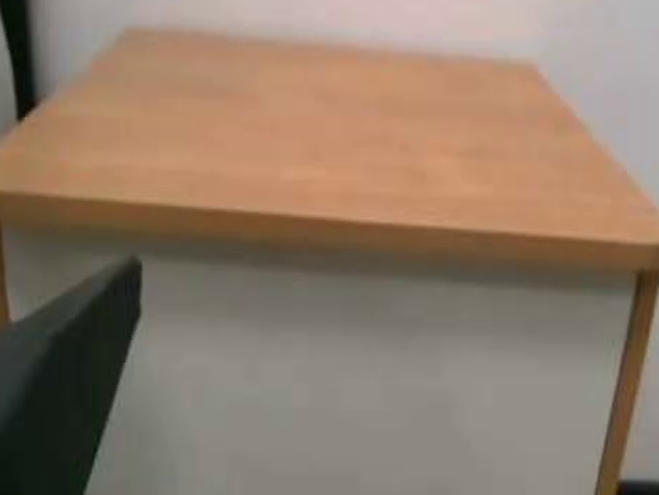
Prompt: From the camera, how far is point (374, 338)?
Response: 0.392 metres.

Prompt: Now determine: point (220, 402) or point (452, 35), which is farther from the camera?
Response: Point (452, 35).

Prompt: So how far away from us is point (503, 377) in this picture?
Response: 0.400 metres.

Prompt: How far is point (452, 35) away from point (374, 338)?
Response: 0.349 metres.

Prompt: Given 0.18 metres, is point (176, 141) nearer the camera than that?
Response: Nope.

Prompt: Say the depth of point (459, 406).
Response: 0.407 metres.

